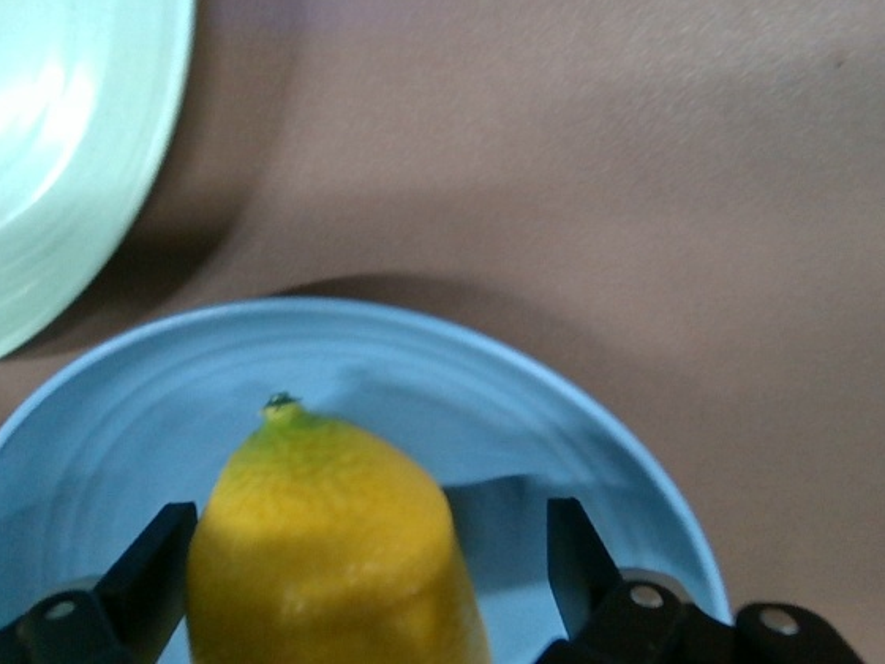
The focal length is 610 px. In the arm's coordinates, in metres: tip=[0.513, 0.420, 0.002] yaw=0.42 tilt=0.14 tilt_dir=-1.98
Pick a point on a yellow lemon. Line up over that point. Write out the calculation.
Yellow lemon: pixel (331, 539)
Spot straight below the gripper: (375, 506)
Error right in the image ≈ 0.000 m
Error up in the image ≈ 0.022 m (measured parallel to the ground, though from here the point appears below the landing spot)
Image right, in the arm's axes = (cos(yaw), sin(yaw)) = (cos(0.42), sin(0.42)) = (0.913, 0.408)
Image up, in the arm's axes = (-sin(yaw), cos(yaw)) = (-0.408, 0.913)
Move = error right * image right + error up * image up = 0.000 * (0.913, 0.408) + 0.022 * (-0.408, 0.913) = (-0.009, 0.020) m
Goal = tip + move = (0.513, 0.420) + (-0.009, 0.020) = (0.504, 0.440) m
Length of the move = sqrt((-0.009)^2 + 0.020^2) = 0.022 m
Lined up before the move (within 0.02 m)? 0.022 >= 0.02, so no
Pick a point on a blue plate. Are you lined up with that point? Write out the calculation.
Blue plate: pixel (536, 410)
Spot straight below the gripper: (375, 506)
Error right in the image ≈ 0.041 m
Error up in the image ≈ 0.035 m
Image right, in the arm's axes = (cos(yaw), sin(yaw)) = (cos(0.42), sin(0.42)) = (0.913, 0.408)
Image up, in the arm's axes = (-sin(yaw), cos(yaw)) = (-0.408, 0.913)
Move = error right * image right + error up * image up = 0.041 * (0.913, 0.408) + 0.035 * (-0.408, 0.913) = (0.023, 0.049) m
Goal = tip + move = (0.513, 0.420) + (0.023, 0.049) = (0.536, 0.469) m
Length of the move = sqrt(0.023^2 + 0.049^2) = 0.054 m
Lined up (within 0.02 m)? 0.054 >= 0.02, so no
